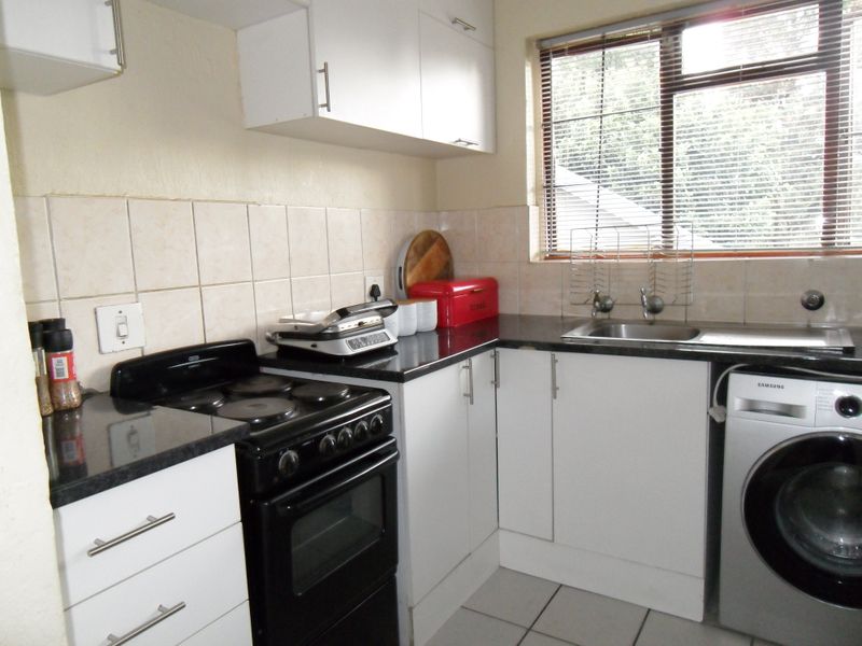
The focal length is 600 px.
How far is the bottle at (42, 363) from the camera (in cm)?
136.5
